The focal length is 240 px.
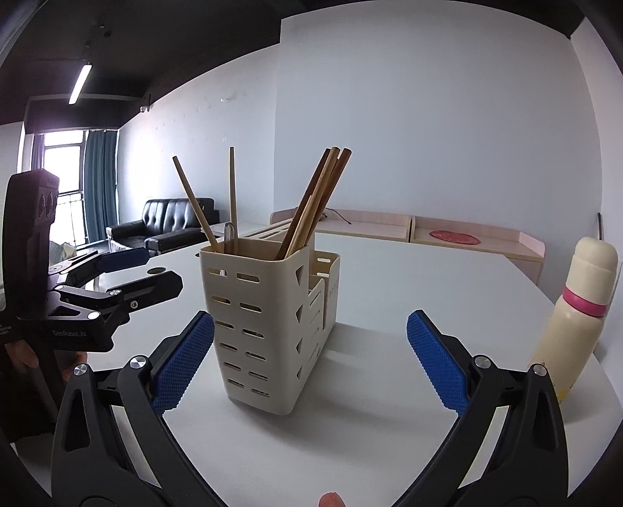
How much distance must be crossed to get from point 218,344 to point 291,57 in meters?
2.116

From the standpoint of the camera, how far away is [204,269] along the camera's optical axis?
0.566ft

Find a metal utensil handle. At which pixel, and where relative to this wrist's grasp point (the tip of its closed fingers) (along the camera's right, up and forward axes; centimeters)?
(228, 234), offset (-7.2, 4.7, 7.0)

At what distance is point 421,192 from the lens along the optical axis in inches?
54.30

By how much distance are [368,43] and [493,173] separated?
125.4 centimetres

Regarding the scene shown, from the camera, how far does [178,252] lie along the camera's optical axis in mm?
742

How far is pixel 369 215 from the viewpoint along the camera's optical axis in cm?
152.9

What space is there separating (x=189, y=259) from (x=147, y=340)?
425 millimetres

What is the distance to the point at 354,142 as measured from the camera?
1.499m

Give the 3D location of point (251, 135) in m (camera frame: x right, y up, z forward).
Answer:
(-0.567, 1.071, 2.096)

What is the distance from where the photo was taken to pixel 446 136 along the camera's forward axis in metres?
1.220

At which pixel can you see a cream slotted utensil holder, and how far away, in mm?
[269,324], 170 mm

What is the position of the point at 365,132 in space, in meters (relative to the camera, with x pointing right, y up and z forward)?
(0.369, 0.763, 1.449)

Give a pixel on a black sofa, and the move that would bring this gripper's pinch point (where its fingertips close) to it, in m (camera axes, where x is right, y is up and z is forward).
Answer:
(171, 218), offset (-1.627, 0.357, 2.338)

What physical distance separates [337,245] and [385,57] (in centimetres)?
142.3

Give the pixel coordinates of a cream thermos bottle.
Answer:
[572, 324]

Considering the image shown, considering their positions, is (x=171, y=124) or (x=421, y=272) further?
(x=171, y=124)

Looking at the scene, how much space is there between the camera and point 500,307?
0.385 metres

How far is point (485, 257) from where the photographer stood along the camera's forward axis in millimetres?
737

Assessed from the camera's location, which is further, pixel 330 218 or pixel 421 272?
pixel 330 218

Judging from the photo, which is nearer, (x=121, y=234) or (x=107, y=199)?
(x=121, y=234)
